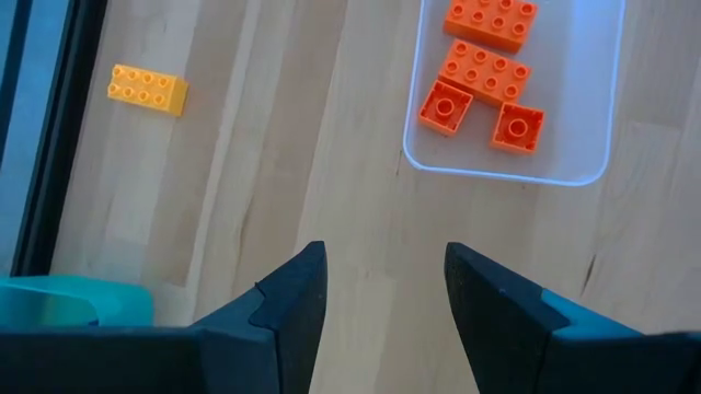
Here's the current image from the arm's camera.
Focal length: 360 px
If the centre marker had to be moved to sit on the eight-stud orange block at column 145, row 88, should the marker go right or left?
Answer: left
Sweeping the four-stud red-orange block at column 444, row 109 closer to the eight-stud orange block at column 145, row 88: fingers go on which side of the four-stud red-orange block at column 444, row 109, right or left, in the camera view?
Answer: right
Measuring the four-stud red-orange block at column 444, row 109's sideways offset from the gripper along the camera's left-to-right axis, is it negative or positive?
Answer: positive
